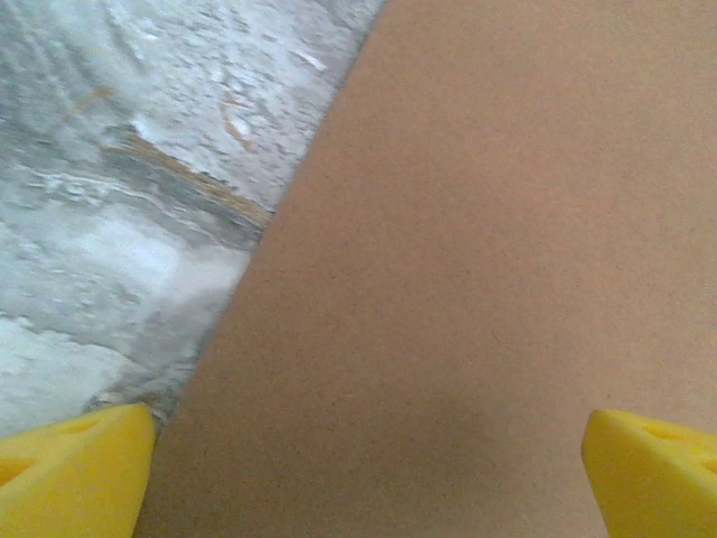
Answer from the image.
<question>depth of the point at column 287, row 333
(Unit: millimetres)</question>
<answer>~104 mm</answer>
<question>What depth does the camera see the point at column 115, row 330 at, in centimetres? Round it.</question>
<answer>~10 cm</answer>
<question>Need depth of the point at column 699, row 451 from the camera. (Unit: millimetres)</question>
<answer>~70 mm</answer>
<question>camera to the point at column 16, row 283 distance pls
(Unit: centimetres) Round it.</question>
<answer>~9 cm</answer>
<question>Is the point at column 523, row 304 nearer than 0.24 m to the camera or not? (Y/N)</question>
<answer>Y</answer>
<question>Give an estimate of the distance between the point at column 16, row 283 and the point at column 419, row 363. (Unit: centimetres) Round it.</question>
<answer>~9 cm</answer>
